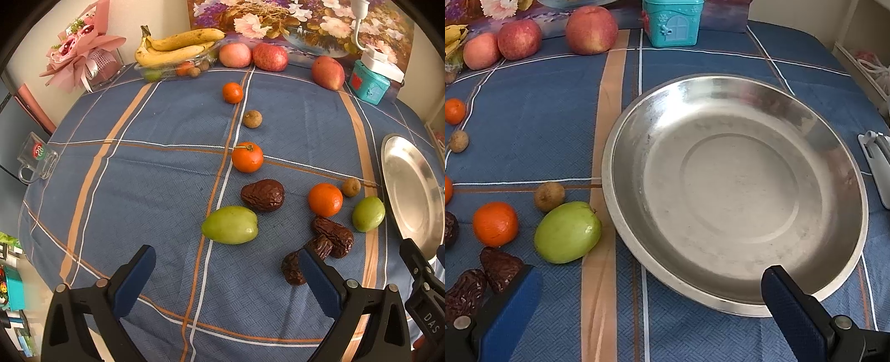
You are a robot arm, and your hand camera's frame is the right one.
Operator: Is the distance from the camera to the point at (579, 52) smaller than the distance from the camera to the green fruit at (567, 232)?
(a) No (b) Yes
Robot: (a)
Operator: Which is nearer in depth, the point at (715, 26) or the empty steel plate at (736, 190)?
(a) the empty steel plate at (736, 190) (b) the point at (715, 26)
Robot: (a)
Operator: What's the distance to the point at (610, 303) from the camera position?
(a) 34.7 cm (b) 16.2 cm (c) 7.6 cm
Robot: (b)
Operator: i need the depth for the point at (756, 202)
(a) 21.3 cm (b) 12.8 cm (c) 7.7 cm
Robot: (a)
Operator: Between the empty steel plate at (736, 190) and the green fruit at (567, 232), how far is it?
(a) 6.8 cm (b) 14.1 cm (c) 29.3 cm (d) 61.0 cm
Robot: (b)
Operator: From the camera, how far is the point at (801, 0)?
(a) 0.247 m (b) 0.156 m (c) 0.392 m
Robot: (c)
